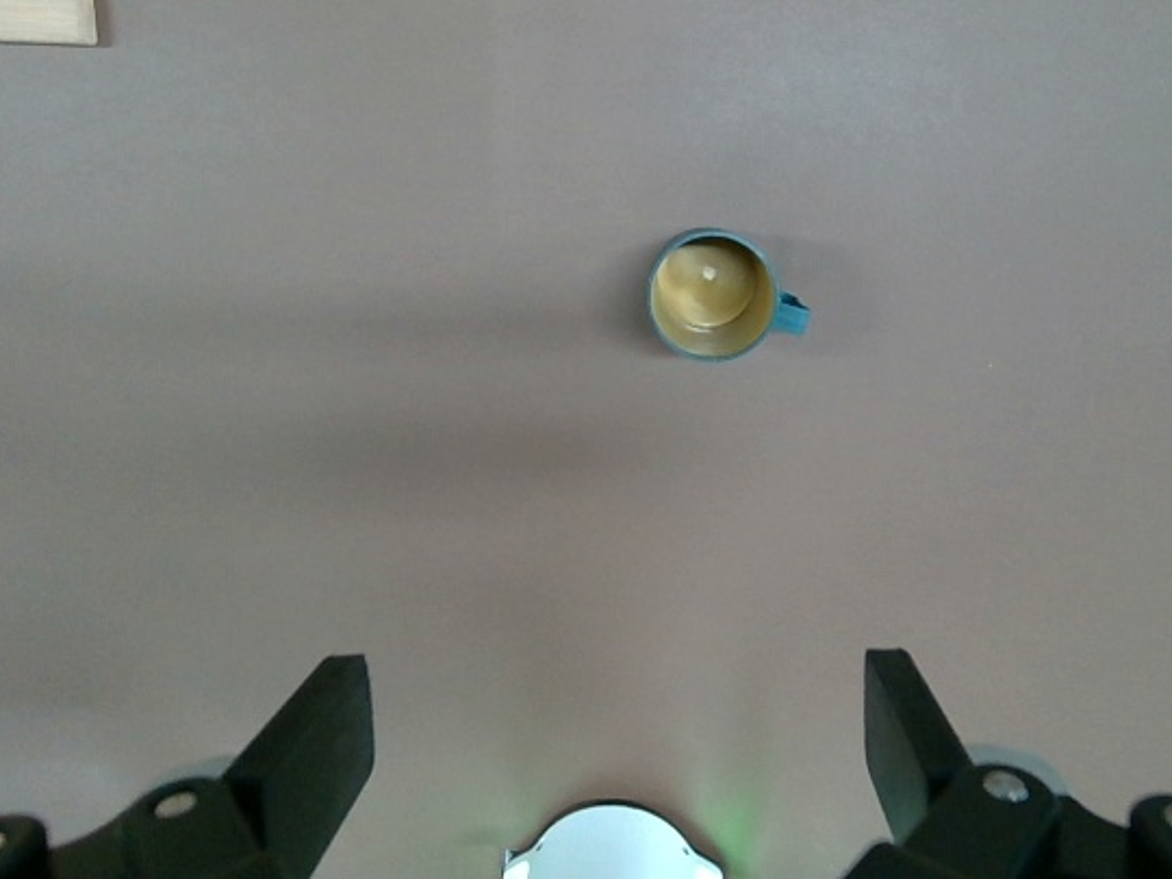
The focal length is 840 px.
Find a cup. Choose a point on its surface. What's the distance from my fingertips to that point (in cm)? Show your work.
Where the fingertips would meet: at (618, 667), depth ≈ 16.4 cm
Cup: at (719, 302), depth ≈ 61.3 cm
Forward = object depth - fingertip depth = 61.3 - 16.4 = 44.9 cm
Right of the fingertips ≈ 4.4 cm
Down from the fingertips ≈ -10.3 cm
Total distance = √(forward² + right² + down²) = √(44.9² + 4.4² + (-10.3)²) = 46.3 cm
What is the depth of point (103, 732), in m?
0.709
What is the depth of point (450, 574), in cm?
67.2
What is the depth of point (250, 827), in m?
0.110
